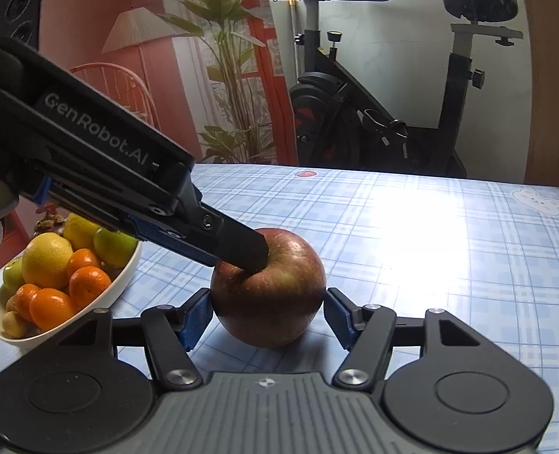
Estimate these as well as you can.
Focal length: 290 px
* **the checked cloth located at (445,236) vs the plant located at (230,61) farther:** plant
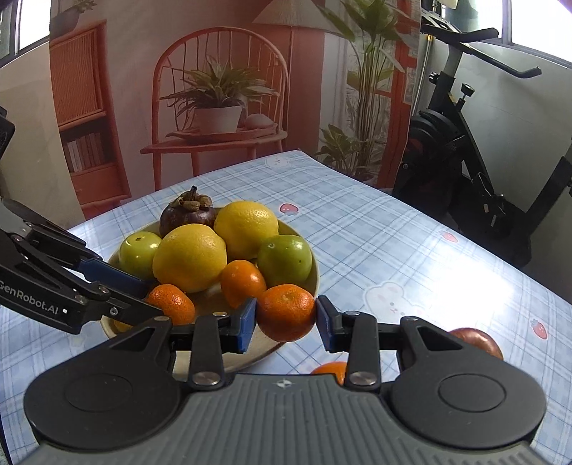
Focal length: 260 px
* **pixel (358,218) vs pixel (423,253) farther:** pixel (358,218)
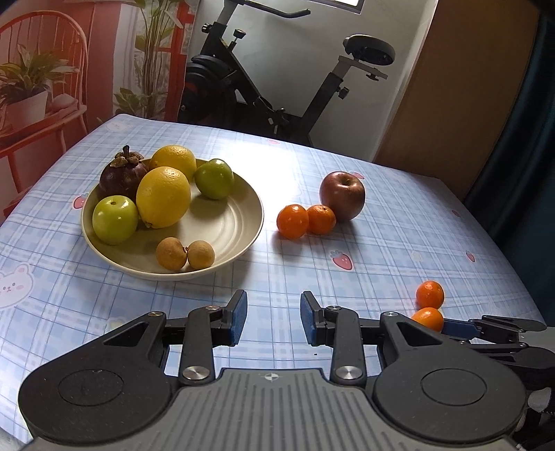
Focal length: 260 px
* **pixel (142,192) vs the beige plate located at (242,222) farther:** beige plate located at (242,222)
